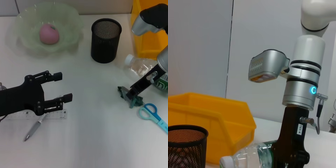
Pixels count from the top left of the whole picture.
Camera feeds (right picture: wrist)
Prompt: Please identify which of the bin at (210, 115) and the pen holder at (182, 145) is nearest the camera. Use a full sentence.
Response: Between the bin at (210, 115) and the pen holder at (182, 145), the lens is nearest to the pen holder.

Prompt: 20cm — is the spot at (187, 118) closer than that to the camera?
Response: No.

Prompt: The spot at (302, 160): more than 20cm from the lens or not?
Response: Yes.

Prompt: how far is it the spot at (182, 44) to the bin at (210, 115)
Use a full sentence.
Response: The distance separating the spot at (182, 44) and the bin at (210, 115) is roughly 26.5cm.

